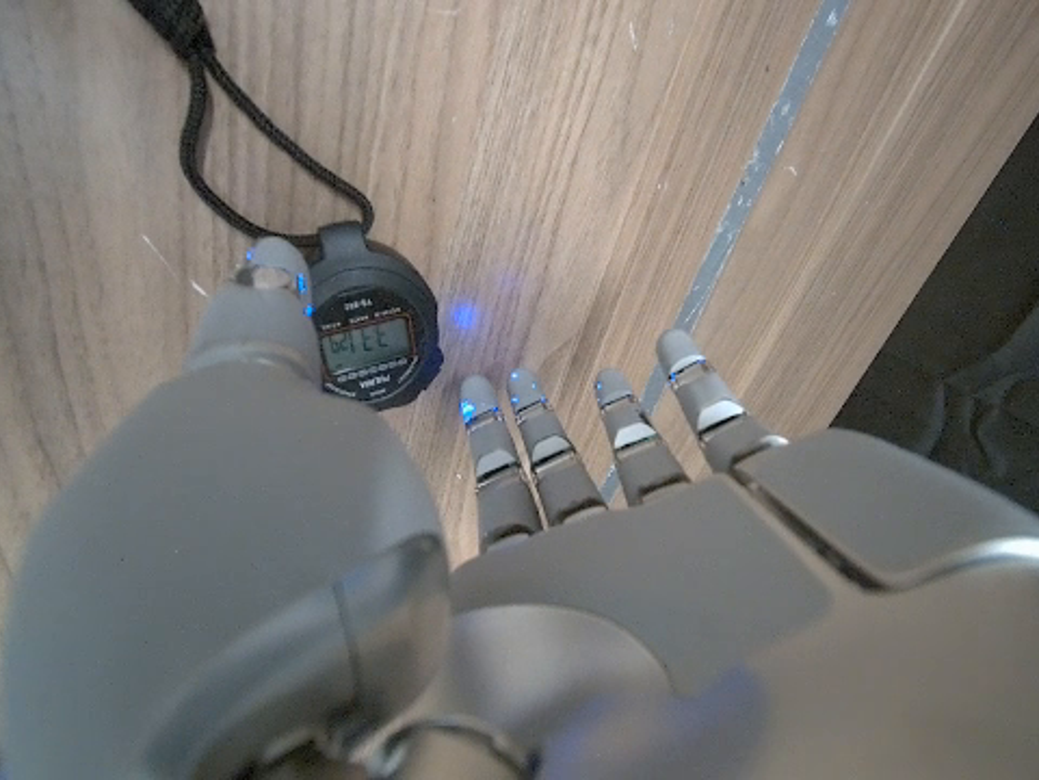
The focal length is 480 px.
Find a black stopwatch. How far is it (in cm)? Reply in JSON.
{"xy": [371, 293], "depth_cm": 17.2}
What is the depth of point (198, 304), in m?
0.166
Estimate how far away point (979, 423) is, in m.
0.358
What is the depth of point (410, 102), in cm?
16.4
